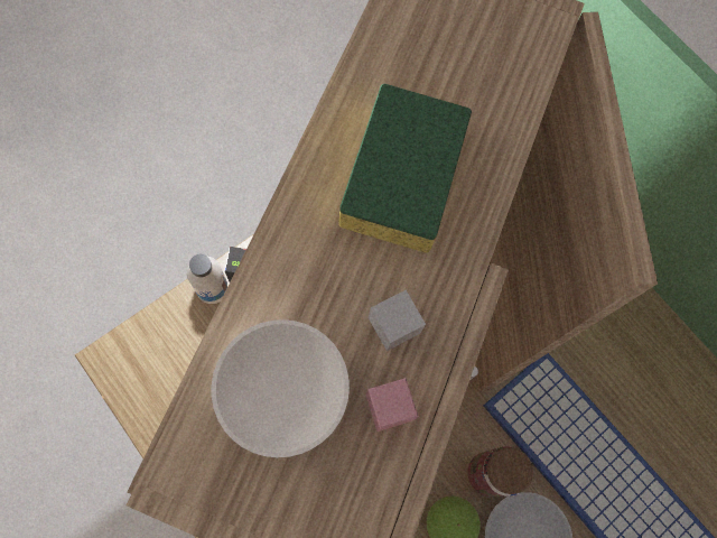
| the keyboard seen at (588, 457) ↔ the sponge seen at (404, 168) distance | 68.4 centimeters |
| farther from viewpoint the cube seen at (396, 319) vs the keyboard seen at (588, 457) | the keyboard |
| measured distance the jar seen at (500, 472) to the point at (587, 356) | 28.4 centimeters |
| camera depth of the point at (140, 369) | 102.5 centimeters |
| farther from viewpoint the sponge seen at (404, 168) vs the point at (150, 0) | the point at (150, 0) |
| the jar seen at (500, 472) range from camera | 88.0 centimeters |
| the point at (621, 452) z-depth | 101.1 centimeters |
